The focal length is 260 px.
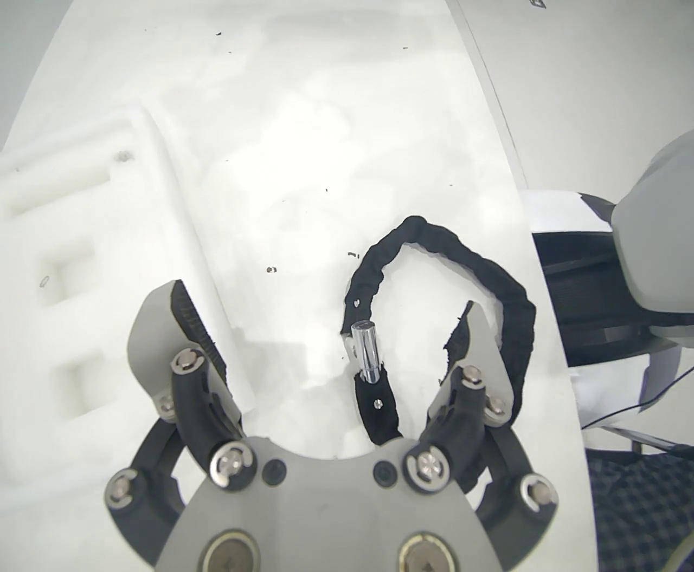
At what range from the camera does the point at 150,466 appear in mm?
72

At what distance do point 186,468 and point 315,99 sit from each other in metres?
0.403

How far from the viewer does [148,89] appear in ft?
0.959

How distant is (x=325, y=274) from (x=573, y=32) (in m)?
2.716

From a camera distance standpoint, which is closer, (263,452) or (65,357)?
(263,452)

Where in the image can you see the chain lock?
(488, 277)

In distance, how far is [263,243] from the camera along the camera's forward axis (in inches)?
10.01

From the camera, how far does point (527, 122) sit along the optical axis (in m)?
1.234

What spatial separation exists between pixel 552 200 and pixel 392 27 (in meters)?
0.586

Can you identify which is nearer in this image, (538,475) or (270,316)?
(538,475)

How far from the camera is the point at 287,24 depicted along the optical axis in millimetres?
343

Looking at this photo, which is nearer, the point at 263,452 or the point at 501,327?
the point at 263,452

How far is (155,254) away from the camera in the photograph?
214mm

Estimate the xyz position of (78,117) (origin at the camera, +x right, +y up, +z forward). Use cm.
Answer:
(-29.6, 20.3, 27.4)

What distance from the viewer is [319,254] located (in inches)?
10.11

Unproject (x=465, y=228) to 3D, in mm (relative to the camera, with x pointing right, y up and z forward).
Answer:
(146, 69, 282)

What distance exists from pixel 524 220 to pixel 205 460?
36.6 centimetres

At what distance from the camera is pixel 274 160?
0.281 metres
